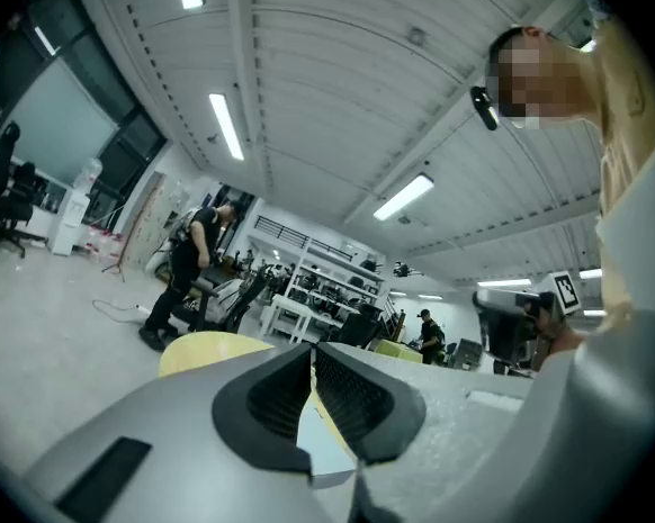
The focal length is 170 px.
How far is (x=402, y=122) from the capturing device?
5.130ft

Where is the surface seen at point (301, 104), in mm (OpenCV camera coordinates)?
(-317, -2041, 1699)

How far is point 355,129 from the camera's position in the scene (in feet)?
6.226

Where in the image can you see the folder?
(320, 433)

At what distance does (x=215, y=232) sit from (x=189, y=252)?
14.37 inches

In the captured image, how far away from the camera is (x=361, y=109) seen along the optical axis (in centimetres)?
158.7

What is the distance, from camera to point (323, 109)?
171.9 cm

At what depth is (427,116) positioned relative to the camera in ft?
4.511

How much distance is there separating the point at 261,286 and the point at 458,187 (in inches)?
118.15

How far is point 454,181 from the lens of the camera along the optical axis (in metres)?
2.057

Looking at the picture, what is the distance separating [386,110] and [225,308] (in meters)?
2.676

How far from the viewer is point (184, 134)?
2.522 m

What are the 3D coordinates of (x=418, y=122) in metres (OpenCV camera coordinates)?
(1.055, -1.575, 1.484)

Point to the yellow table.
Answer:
(212, 349)

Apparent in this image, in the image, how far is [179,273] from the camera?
4.350 ft
